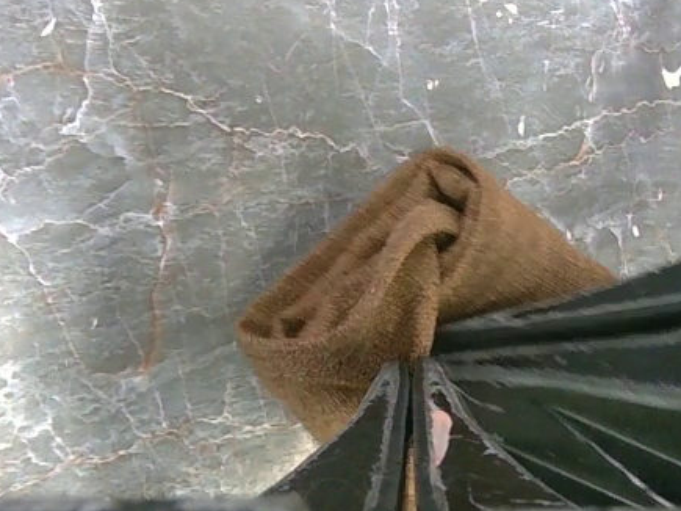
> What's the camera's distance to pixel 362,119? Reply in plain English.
It's about 17.1cm away.
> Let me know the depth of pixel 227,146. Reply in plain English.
The camera is 15.9cm from pixel 227,146.
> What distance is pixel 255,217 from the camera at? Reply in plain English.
Pixel 255,217 sits about 16.2cm away.
